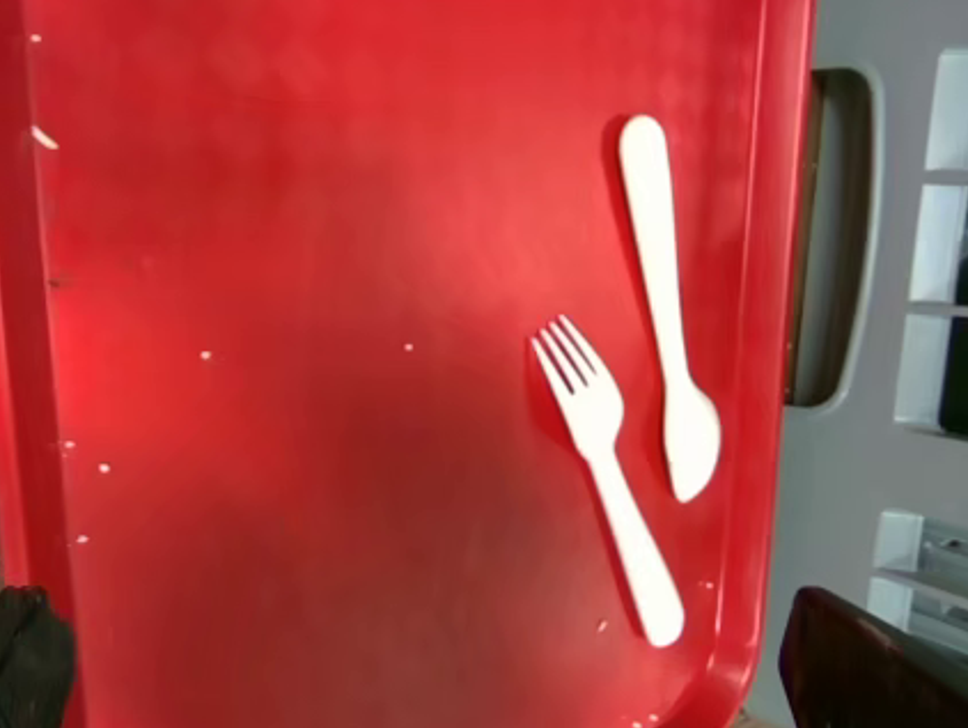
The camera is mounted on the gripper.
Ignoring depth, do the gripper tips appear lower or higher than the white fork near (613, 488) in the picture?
lower
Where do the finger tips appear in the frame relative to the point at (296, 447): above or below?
below
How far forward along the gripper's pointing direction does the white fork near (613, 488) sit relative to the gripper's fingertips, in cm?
16.2
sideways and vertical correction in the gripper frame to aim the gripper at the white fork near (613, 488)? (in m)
right: 0.071 / down: 0.095
